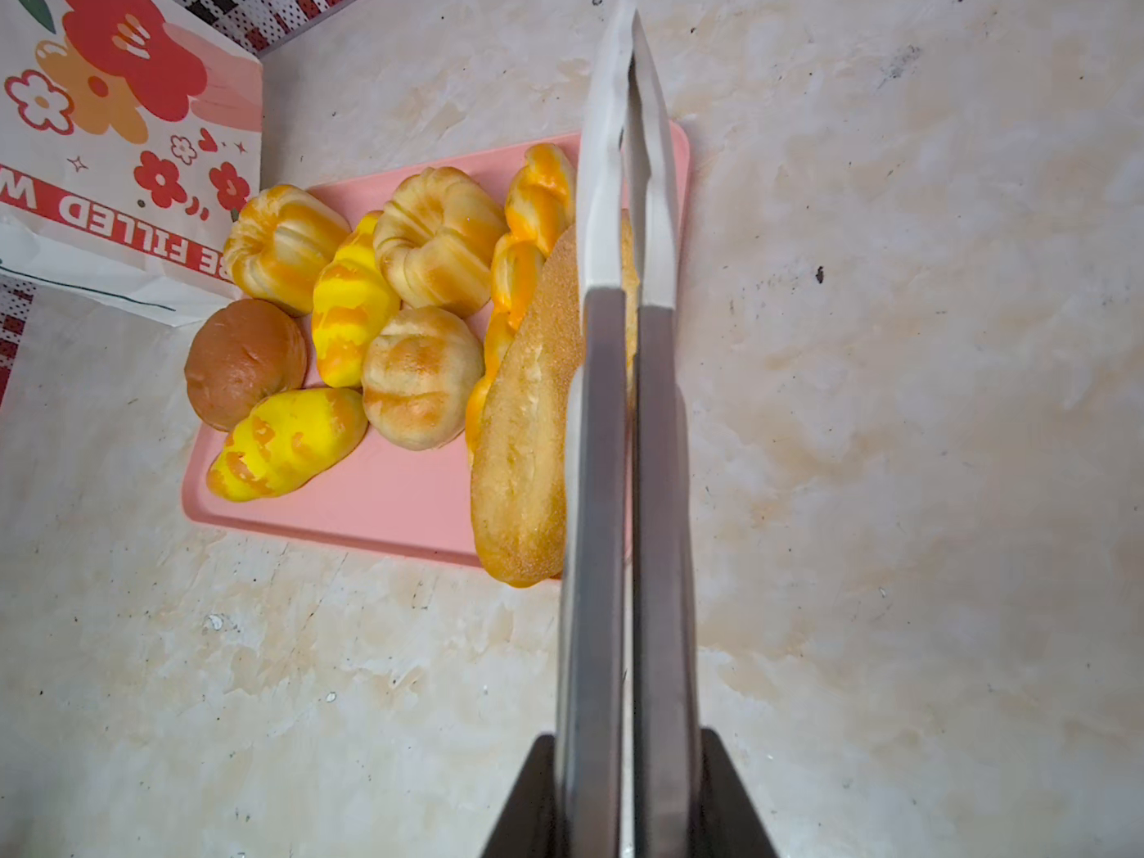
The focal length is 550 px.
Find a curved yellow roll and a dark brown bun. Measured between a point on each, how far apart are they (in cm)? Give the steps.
Curved yellow roll: at (304, 429), depth: about 35.5 cm
Dark brown bun: at (249, 347), depth: about 38.4 cm
Difference across the image: about 7.8 cm
Depth difference = 38.4 - 35.5 = 2.9 cm
Distance = sqrt(difference across the image^2 + depth difference^2) = sqrt(7.8^2 + 2.9^2) = 8.3 cm
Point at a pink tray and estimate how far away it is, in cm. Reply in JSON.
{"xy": [391, 500], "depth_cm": 35.3}
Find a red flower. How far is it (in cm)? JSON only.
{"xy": [113, 23], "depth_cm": 40.8}
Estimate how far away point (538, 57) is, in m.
0.412
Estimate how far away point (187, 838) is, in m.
0.348
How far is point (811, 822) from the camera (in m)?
0.226
